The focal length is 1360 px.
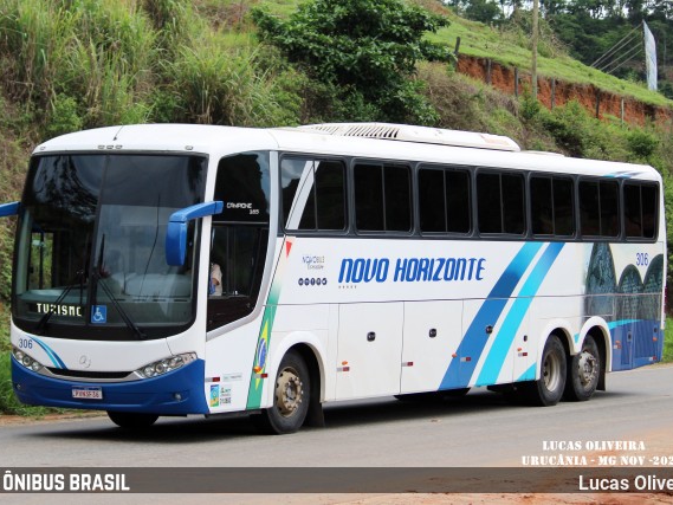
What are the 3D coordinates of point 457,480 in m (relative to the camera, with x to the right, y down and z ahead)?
(1.03, 1.95, 11.60)

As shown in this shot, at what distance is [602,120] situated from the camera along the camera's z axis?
5372 cm

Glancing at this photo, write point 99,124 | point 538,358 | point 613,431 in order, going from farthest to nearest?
point 99,124, point 538,358, point 613,431

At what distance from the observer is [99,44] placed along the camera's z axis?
2605 centimetres

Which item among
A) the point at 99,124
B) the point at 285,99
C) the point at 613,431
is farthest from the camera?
the point at 285,99

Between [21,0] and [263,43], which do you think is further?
[263,43]

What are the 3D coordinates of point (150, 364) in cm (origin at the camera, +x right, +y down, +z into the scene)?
(-188, 113, 1372)

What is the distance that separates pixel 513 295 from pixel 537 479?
7268 millimetres

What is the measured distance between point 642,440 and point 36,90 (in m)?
14.0

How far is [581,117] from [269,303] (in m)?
30.9

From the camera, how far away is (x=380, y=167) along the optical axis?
16660mm

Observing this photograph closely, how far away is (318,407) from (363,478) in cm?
416

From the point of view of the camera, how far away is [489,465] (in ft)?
41.6

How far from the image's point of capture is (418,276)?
17.1m

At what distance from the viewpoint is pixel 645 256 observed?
22.0 metres

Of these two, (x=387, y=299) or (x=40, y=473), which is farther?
(x=387, y=299)

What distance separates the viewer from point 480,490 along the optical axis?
1107cm

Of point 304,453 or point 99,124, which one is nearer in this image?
point 304,453

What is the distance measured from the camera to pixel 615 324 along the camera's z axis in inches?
837

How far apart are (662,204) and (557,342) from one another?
4.09 m

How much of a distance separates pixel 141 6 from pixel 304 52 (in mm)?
4574

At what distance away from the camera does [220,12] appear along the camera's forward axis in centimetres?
3395

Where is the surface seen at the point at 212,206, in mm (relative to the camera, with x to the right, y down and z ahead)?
(-1266, -470, 13852)
